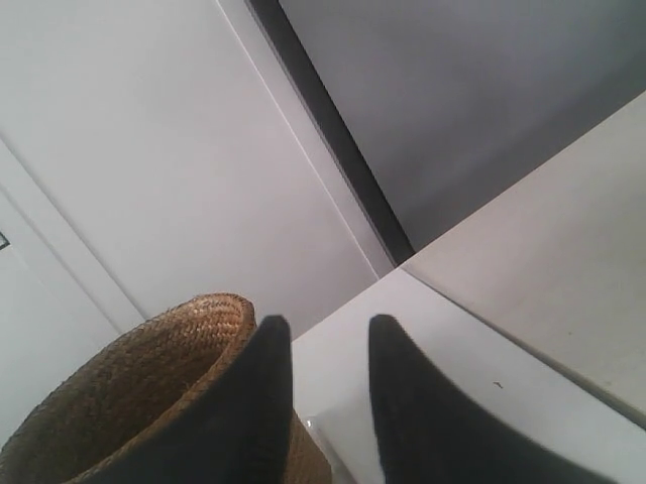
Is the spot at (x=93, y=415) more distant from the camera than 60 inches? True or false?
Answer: False
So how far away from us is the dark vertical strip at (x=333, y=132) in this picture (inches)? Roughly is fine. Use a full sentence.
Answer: Along the camera's viewing axis, the dark vertical strip at (x=333, y=132) is 47 inches out.
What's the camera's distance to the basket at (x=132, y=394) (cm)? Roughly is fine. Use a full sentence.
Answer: The distance from the camera to the basket at (x=132, y=394) is 60 centimeters.
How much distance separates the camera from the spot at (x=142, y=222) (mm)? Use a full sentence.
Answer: The spot at (x=142, y=222) lies at roughly 1199 millimeters from the camera.
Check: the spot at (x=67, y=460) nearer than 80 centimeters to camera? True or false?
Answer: True
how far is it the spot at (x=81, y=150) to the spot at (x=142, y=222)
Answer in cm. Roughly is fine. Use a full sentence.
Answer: The 3D distance between the spot at (x=81, y=150) and the spot at (x=142, y=222) comes to 21 centimeters.
